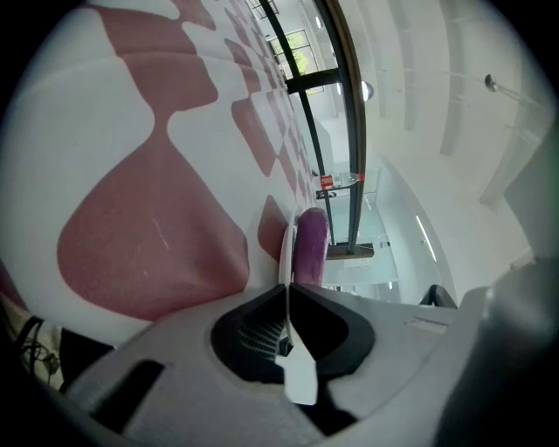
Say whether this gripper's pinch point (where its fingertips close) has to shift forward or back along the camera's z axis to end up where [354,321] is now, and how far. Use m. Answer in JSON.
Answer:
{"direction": "back", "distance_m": 0.057}

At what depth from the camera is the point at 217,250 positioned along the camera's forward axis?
0.079 m

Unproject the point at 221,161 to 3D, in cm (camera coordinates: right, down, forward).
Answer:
(-4.6, -4.7, 8.9)

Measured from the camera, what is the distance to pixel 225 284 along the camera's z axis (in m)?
0.081

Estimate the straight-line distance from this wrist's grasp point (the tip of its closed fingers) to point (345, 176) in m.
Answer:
0.562

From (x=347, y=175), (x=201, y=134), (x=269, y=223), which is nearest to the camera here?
(x=201, y=134)

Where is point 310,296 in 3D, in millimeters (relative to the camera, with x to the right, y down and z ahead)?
(19, 50, 82)

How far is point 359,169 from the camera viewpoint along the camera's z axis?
2.105 feet

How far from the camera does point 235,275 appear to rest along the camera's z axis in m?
0.091

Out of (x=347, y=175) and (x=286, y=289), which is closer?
(x=286, y=289)

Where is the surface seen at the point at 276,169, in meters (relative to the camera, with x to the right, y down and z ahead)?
(-0.007, -0.067, 0.159)

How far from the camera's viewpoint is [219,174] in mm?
87

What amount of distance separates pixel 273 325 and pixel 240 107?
18.7 centimetres

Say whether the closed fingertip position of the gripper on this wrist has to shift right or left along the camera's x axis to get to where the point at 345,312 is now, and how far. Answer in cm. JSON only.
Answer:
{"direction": "right", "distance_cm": 2.7}

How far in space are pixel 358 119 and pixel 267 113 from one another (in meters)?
0.540

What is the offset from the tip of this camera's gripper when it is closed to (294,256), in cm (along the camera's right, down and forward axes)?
(0.5, -1.8, 2.7)

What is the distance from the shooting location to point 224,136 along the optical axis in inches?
3.63

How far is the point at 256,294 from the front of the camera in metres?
0.090

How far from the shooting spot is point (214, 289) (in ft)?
0.233

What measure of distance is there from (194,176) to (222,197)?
0.082 ft

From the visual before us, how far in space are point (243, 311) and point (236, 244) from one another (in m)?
0.047

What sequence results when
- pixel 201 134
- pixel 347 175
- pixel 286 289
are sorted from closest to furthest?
pixel 201 134 < pixel 286 289 < pixel 347 175

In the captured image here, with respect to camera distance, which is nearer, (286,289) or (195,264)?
(195,264)

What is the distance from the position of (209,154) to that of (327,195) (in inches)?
34.49

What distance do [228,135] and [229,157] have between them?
0.022m

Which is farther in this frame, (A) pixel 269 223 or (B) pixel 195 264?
(A) pixel 269 223

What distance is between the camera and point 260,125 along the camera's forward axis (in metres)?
0.137
